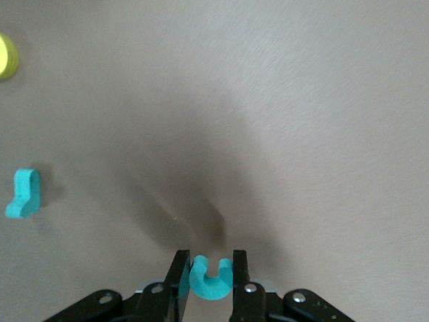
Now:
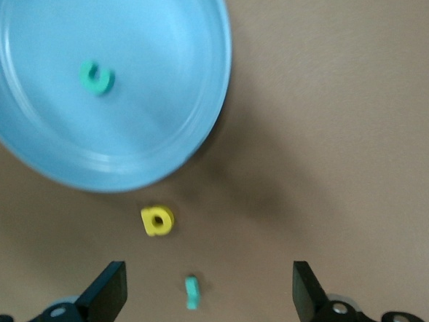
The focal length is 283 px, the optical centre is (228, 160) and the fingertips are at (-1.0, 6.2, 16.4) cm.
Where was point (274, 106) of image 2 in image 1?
out of view
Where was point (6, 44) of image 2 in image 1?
out of view
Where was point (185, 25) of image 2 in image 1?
out of view
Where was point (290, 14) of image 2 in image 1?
out of view
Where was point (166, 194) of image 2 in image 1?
[9, 13]
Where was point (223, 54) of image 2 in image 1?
out of view
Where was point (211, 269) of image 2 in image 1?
[69, 165]
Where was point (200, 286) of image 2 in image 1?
[43, 188]
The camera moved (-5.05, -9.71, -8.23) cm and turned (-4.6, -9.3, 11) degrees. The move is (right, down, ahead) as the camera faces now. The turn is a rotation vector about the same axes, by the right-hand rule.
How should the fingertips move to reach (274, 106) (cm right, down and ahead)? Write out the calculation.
Match in image 1: out of view, so can't triangulate
Depth ≈ 21.3 cm
Right of the camera = (x - centre x) · depth / focal length = (274 - 228) · 21.3 / 283 = 3.5 cm
Down from the camera = (y - centre y) · depth / focal length = (106 - 160) · 21.3 / 283 = -4.1 cm
Offset = (right, down, depth) - fingertips = (3.5, -4.1, 21.3) - (-1.0, 6.2, 16.4) = (4.5, -10.3, 4.9) cm
Would closing now pinch that exact spot? no
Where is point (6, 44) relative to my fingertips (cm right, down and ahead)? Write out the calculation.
Match in image 1: out of view, so can't triangulate
Depth ≈ 21.3 cm
Right of the camera ≈ -16.8 cm
Down from the camera ≈ -8.9 cm
Offset = (right, down, depth) - fingertips = (-16.8, -8.9, 21.3) - (-1.0, 6.2, 16.4) = (-15.8, -15.1, 4.9) cm
Would closing now pinch that exact spot? no
